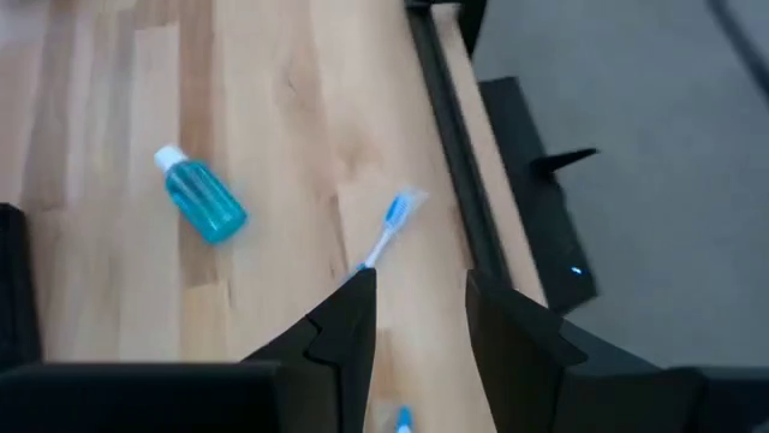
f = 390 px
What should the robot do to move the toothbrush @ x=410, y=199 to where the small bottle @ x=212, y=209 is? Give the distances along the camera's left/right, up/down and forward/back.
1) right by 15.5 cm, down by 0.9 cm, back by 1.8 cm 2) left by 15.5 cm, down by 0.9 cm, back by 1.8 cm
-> 2
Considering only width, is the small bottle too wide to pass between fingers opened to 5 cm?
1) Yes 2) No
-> 2
